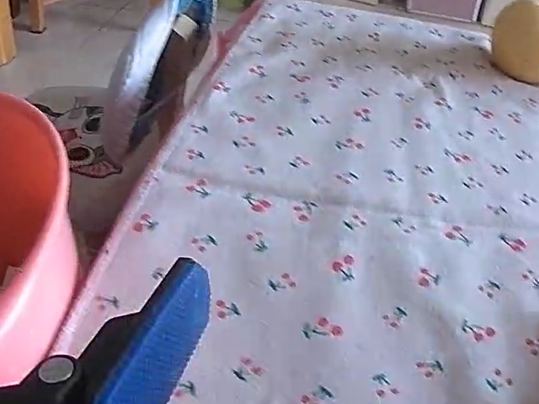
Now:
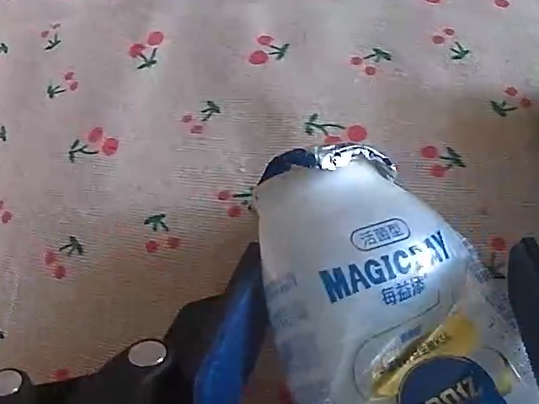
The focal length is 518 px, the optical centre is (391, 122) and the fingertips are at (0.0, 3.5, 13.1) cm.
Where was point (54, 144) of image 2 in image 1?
[289, 325]
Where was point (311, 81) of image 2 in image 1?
[459, 299]
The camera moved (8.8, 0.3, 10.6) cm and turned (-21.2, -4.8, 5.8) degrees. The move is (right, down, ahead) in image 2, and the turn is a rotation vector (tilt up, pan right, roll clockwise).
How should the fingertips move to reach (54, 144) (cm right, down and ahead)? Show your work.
Same point in image 1: (289, 325)
Lens distortion: too large to triangulate
Depth ≈ 14.3 cm
Right of the camera ≈ -11.0 cm
Down from the camera ≈ 0.7 cm
From the fingertips = (right, down, depth) − fingertips = (-11.0, 0.7, 14.3) − (0.0, 3.5, 13.1) = (-11.0, -2.8, 1.2) cm
Between the fingers? no
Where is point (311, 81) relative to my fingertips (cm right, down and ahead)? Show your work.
Same point in image 1: (459, 299)
Lens distortion: small
With the camera's turn undone = (459, 299) rotated by (21.2, 4.8, -5.8) degrees = (507, 93)
Parallax in x = 507 − 311 = 196 px
Pixels from centre = 507 − 391 = 116 px
Depth = (focal length × move right − pixels from centre × move ahead) ÷ parallax = (518 × 8.8 − 116 × 10.6) ÷ 196 = (4558.4 − 1229.6) ÷ 196 = 3328.8 ÷ 196 = 17.0 cm
Right of the camera = (x − centre x) × depth ÷ focal length = (311 − 391) × 17.0 ÷ 518 = -2.6 cm
Down from the camera = (y − centre y) × depth ÷ focal length = (81 − 122) × 17.0 ÷ 518 = -1.3 cm
From the fingertips = (right, down, depth) − fingertips = (-2.6, -1.3, 17.0) − (0.0, 3.5, 13.1) = (-2.6, -4.8, 3.9) cm
Between the fingers? no
